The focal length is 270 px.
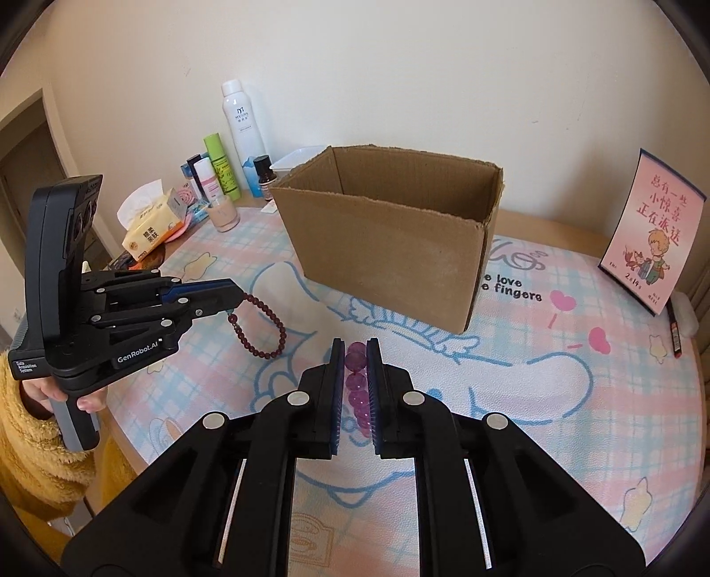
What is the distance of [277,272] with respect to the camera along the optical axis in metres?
0.32

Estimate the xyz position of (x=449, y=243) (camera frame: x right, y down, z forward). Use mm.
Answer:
(58, -22, 157)

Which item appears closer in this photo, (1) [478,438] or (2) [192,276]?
(1) [478,438]

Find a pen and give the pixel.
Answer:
(675, 331)

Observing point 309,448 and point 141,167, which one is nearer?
point 309,448

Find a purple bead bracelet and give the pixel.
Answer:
(357, 386)

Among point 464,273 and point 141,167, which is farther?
point 141,167

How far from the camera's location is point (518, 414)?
159 mm

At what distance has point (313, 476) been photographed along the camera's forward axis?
0.15 metres

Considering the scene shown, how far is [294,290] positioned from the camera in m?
0.29

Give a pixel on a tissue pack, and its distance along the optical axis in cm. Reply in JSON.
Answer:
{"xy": [151, 227], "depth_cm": 39.3}

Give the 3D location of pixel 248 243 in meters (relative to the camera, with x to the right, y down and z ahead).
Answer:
(-0.153, -0.055, 0.376)

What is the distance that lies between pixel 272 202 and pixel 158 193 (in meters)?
0.24

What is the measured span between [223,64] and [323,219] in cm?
45.2

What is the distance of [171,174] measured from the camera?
0.65 metres

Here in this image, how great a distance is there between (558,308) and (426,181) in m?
0.18

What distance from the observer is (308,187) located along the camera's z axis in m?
0.26

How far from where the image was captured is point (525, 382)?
6.89 inches

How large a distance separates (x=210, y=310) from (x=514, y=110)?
1.311 ft

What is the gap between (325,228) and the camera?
0.21 m
